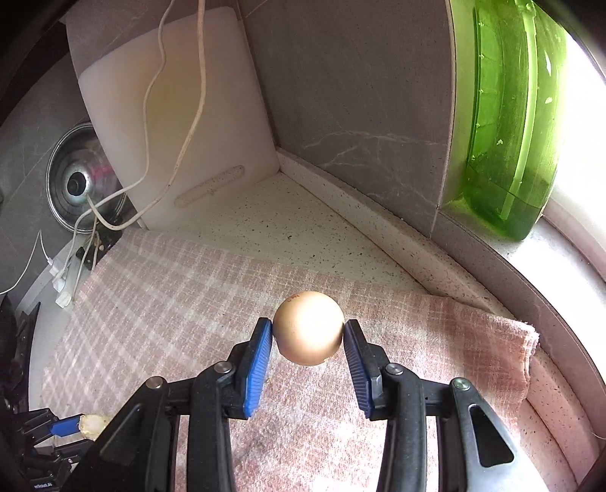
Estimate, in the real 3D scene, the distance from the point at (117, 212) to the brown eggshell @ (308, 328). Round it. Roughly 25 inches.
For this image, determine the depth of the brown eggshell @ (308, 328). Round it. I'd say 4 inches.
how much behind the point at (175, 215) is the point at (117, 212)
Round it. Approximately 3 inches.
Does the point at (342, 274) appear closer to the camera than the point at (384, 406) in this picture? No.
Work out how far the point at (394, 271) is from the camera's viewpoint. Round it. Its depth is about 10 inches.
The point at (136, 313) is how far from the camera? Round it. It's 10 inches away.
